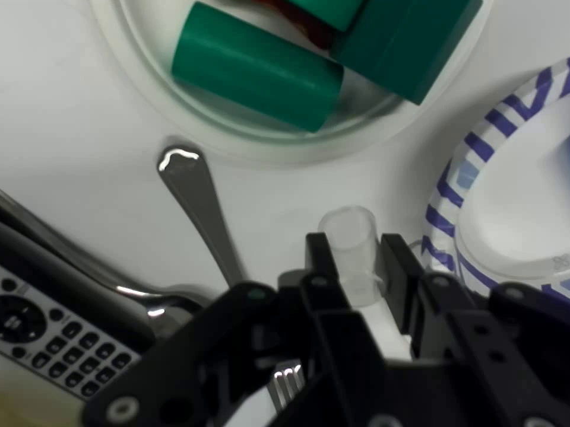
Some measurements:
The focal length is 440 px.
Operator: Depth of the patterned bowl @ (495, 123) from the viewer?
Robot: 17.6 centimetres
Operator: How far from the camera would you say the white plate @ (146, 77) is?
Robot: 17.1 centimetres
Operator: How far into the scene is the remote @ (15, 317), counting from the camera?
Robot: 20.1 centimetres
Operator: The spot at pixel (274, 407) closer than the spot at pixel (249, 162)? Yes or no?
Robot: no
Operator: quick check: the spot at pixel (104, 242) or the spot at pixel (178, 354) closer to cam?
Robot: the spot at pixel (178, 354)
Operator: Distance from the white plate @ (146, 77) to the patterned bowl @ (495, 123)?
Robot: 14.0 centimetres
